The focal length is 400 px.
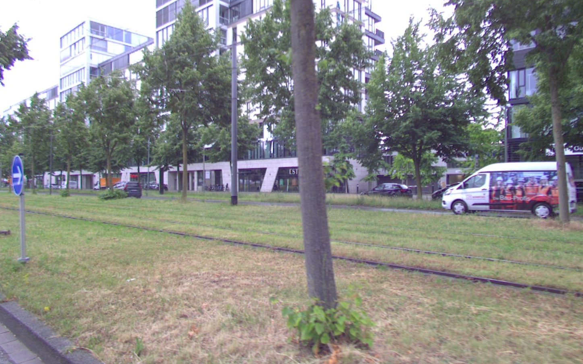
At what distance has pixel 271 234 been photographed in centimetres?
1002

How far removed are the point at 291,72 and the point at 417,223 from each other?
34.5 feet

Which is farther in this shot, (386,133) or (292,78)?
(386,133)

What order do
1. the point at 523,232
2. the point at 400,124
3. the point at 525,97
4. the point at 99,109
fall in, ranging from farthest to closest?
the point at 99,109 > the point at 400,124 > the point at 525,97 > the point at 523,232

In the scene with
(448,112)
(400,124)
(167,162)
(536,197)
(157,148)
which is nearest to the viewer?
(536,197)

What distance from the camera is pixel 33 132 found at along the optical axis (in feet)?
142

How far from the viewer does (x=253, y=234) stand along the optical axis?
1018 cm

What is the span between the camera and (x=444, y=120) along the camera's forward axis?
2502 cm

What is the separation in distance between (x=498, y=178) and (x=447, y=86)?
1067 centimetres

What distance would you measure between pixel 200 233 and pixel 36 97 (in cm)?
4534

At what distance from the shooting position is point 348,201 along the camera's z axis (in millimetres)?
26016

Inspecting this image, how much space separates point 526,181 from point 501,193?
106 cm

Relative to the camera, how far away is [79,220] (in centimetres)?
1490

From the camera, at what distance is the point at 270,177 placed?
182ft

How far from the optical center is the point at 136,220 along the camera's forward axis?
14.1 m

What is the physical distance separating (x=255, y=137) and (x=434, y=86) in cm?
2002

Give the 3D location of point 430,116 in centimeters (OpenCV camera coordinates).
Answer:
(852, -392, 2428)

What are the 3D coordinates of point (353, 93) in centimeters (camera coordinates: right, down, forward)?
(298, -410, 1896)

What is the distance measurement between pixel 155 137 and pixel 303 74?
174 ft

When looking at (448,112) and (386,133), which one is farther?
(386,133)

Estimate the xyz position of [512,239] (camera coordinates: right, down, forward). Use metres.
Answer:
(4.80, 1.22, 8.58)

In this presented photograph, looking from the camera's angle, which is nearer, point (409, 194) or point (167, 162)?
point (409, 194)

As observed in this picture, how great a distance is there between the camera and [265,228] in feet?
37.6
